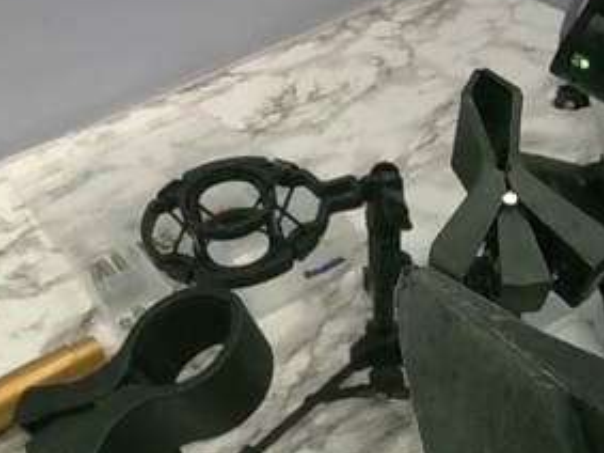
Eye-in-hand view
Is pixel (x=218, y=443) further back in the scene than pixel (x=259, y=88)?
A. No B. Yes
A
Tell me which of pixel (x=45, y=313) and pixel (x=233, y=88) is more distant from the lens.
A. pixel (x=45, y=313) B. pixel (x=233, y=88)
B
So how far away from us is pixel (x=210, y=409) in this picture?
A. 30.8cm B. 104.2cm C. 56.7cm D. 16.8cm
A
